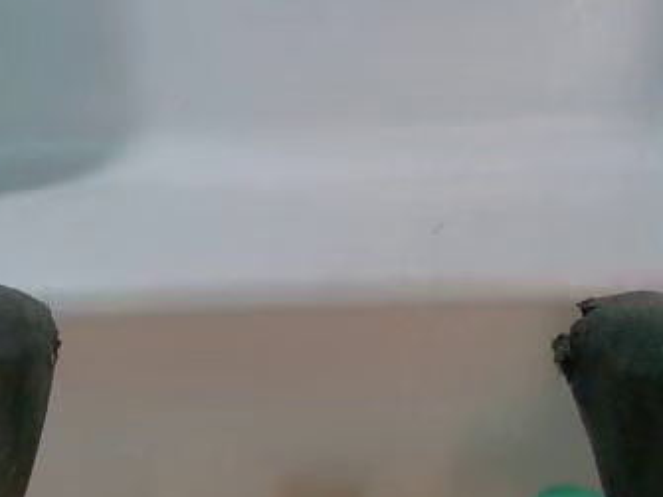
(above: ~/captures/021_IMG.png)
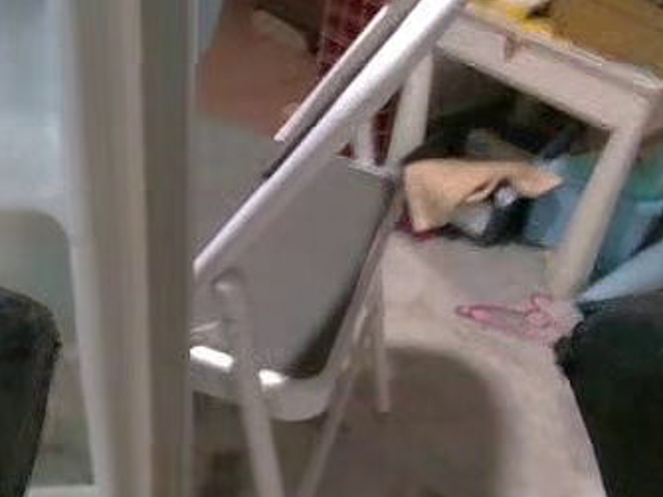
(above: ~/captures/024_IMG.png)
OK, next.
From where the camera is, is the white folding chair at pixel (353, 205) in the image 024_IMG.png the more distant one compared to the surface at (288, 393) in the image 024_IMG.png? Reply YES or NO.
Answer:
YES.
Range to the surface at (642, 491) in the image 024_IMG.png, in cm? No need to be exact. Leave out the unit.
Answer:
9
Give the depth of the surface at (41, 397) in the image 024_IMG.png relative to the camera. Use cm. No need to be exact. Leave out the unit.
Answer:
9
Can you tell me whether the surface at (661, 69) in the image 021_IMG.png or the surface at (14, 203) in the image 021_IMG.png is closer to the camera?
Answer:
surface at (14, 203) in the image 021_IMG.png
